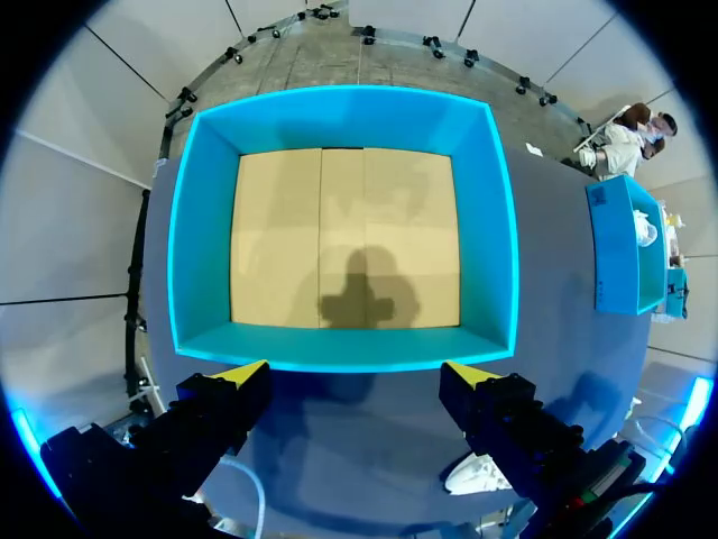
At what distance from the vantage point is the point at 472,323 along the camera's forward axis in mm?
300

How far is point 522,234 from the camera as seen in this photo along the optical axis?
0.345m

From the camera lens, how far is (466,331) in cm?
30.2

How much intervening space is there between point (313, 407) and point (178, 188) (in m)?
0.370

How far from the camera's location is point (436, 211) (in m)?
0.342

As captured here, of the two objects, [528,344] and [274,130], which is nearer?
[274,130]

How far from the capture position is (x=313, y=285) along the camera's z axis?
340 millimetres

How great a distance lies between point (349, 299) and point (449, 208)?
0.208 metres

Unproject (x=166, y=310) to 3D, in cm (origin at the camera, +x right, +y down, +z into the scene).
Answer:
(-36.1, 6.8, 33.9)

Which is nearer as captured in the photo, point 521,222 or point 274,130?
point 274,130

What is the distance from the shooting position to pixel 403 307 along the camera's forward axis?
34.3 cm

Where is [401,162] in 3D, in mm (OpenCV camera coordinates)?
(69, -176, 339)

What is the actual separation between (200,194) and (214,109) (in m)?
0.117

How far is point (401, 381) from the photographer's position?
342 millimetres

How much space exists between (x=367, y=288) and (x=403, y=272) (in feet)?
0.188

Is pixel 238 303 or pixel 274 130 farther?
pixel 238 303

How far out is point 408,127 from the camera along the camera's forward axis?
0.907 ft

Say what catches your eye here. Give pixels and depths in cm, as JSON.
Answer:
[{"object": "blue box", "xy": [342, 118], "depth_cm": 26.3}]
